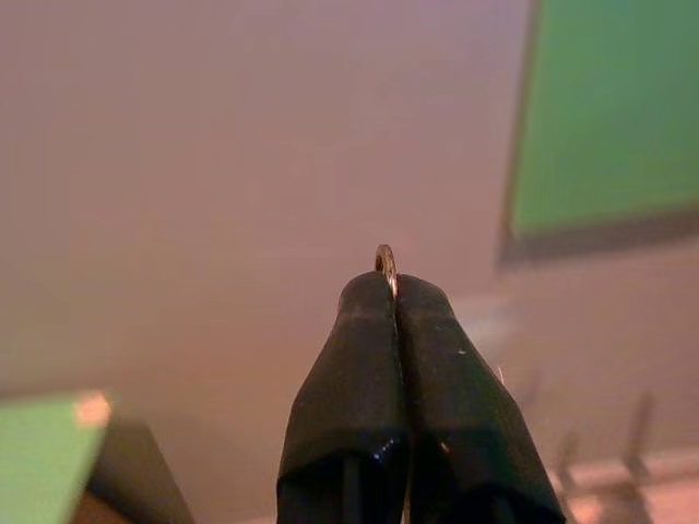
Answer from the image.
Which is farther from the spot the photo was taken from, the spot at (452, 328) or the spot at (490, 268)?
a) the spot at (452, 328) b) the spot at (490, 268)
b
distance camera the spot at (410, 394)
a) 6.2 cm b) 11.2 cm
a
How far is the spot at (308, 394) from me, looking through this camera?
a) 11.3 cm b) 3.4 cm c) 1.9 cm d) 6.2 cm
d
How far does the spot at (664, 442) lie from the point of view of this shot?
a) 35.2 cm b) 16.6 cm c) 74.5 cm d) 7.9 cm
c
